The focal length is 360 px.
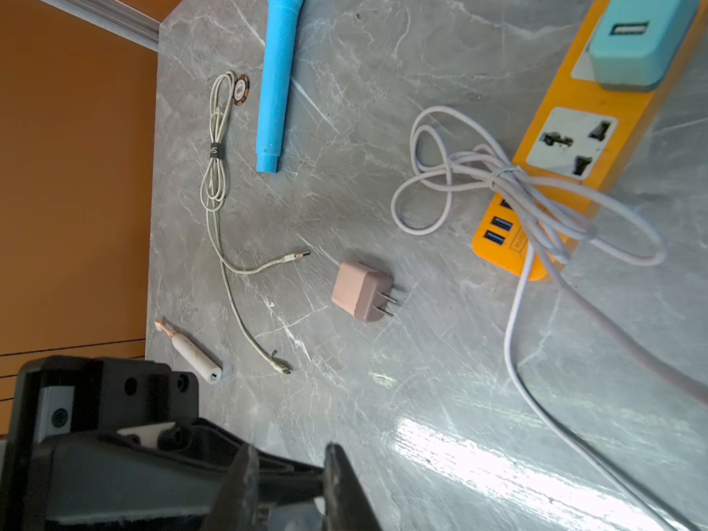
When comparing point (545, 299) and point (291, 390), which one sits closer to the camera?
point (545, 299)

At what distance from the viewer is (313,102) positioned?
15.85 inches

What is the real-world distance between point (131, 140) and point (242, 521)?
2.660 ft

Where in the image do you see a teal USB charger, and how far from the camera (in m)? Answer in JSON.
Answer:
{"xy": [643, 22], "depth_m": 0.181}

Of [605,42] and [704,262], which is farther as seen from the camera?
[704,262]

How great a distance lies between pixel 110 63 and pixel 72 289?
0.433 meters

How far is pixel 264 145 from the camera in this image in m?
0.410

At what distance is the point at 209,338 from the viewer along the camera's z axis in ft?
1.714

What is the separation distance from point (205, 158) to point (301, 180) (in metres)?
0.234

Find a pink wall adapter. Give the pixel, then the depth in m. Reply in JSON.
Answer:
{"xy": [362, 290], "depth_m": 0.322}

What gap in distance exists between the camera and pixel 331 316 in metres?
0.379

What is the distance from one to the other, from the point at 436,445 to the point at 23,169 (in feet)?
2.452

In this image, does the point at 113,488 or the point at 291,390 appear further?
the point at 291,390

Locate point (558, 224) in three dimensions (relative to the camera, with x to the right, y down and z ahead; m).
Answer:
(0.114, -0.022, 0.229)

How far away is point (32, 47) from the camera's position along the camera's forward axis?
53.8 centimetres

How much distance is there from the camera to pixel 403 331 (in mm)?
330

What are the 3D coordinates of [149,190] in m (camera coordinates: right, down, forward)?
(-0.448, -0.154, 0.711)

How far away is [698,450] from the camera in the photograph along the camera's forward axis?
0.748 ft

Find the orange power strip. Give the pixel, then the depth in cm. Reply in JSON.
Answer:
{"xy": [562, 131], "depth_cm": 23.8}

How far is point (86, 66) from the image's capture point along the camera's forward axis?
60.7 centimetres
